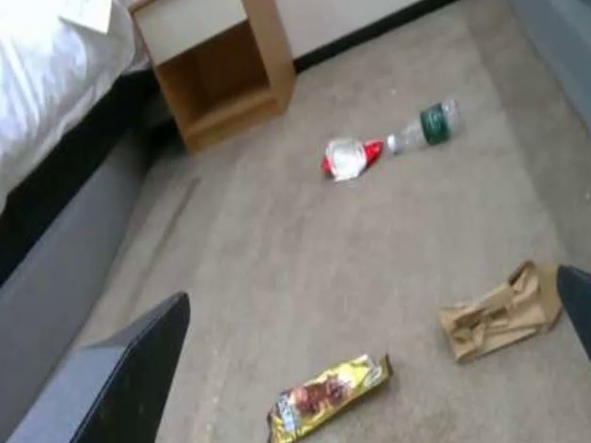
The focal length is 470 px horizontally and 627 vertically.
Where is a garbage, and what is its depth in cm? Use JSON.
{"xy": [327, 401], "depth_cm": 69.9}
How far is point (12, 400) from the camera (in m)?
0.992
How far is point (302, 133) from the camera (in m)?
1.496
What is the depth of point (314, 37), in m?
1.880
